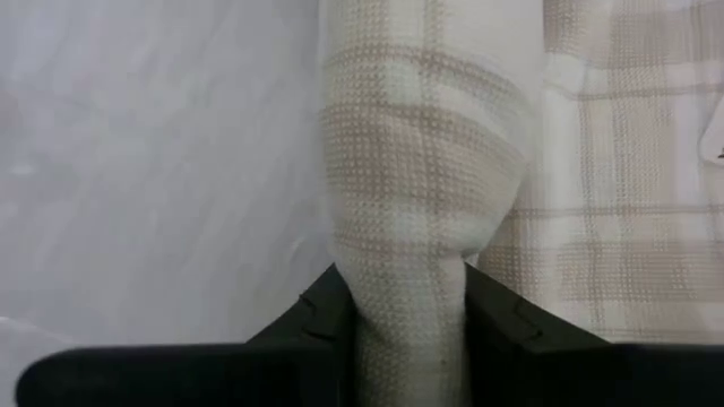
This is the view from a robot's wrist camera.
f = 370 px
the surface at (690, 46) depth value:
12 centimetres
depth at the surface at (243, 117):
13 centimetres
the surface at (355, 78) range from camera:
8 centimetres
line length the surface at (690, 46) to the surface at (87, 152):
21 centimetres
